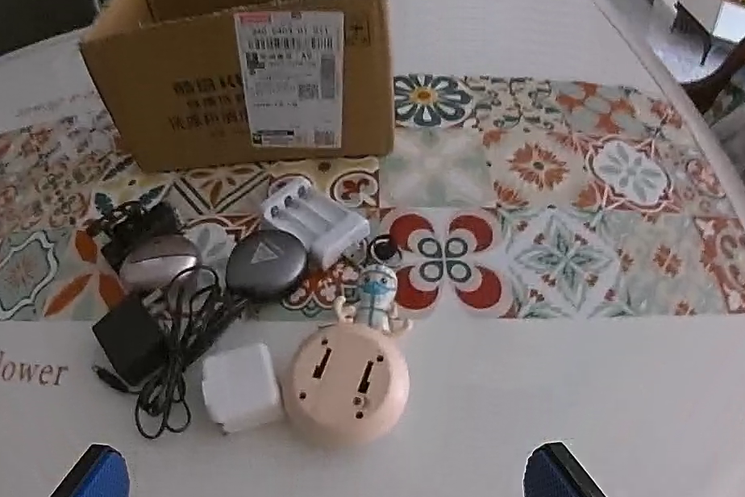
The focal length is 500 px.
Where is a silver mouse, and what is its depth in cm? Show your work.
Location: (155, 261)
Edges: (124, 285), (189, 240)
Span in pixels = sqrt((189 - 124)**2 + (285 - 240)**2) = 79 px
Physical span ~ 5.8 cm
Depth = focal length * physical span / span in pixels = 500 * 5.8 / 79 = 36.7 cm
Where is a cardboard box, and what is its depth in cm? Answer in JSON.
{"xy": [307, 18], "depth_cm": 29.1}
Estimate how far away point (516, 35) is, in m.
0.507
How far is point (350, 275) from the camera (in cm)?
34.9
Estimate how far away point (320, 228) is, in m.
0.364
